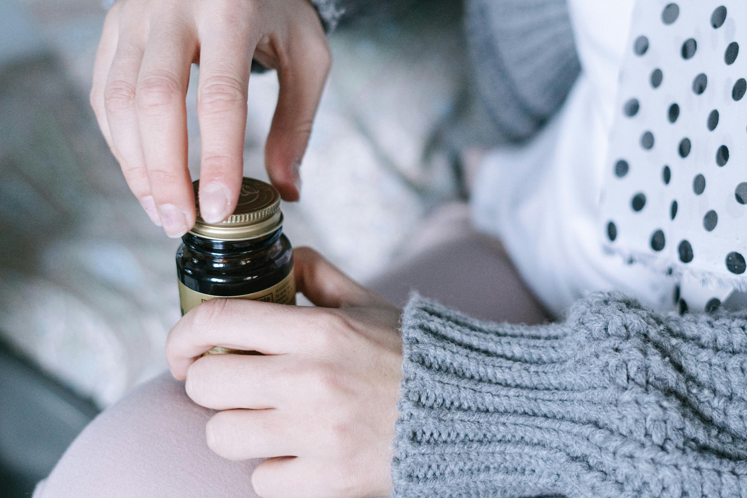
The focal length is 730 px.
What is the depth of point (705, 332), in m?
0.338
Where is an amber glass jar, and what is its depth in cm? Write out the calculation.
Pixel: (238, 253)
Edge pixels: (180, 307), (280, 213)
Size in the image = sqrt((280 - 180)^2 + (307 - 213)^2) = 137 px
Actual size ≈ 6.0 cm
Distance from the camera = focal length * actual size / size in the image = 730 * 6.0 / 137 = 32.0 cm
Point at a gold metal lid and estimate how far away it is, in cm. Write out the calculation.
Pixel: (245, 213)
Edge pixels: (190, 229), (280, 203)
Size in the image = sqrt((280 - 190)^2 + (229 - 203)^2) = 94 px
Actual size ≈ 4.0 cm
Distance from the camera = focal length * actual size / size in the image = 730 * 4.0 / 94 = 31.1 cm
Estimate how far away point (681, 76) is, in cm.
38.2
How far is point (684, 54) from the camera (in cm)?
38.0
